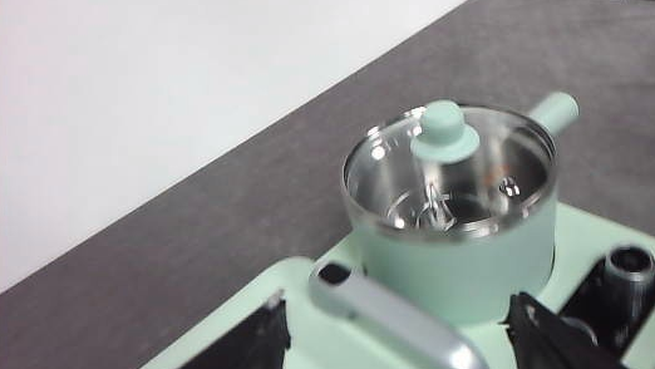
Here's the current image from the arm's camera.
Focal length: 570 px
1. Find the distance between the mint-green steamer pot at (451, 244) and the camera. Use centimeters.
35.6 centimeters
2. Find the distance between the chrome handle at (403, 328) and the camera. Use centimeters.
32.9 centimeters
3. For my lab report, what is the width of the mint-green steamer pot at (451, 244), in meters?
0.142 meters
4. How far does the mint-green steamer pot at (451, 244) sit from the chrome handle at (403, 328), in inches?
2.4 inches
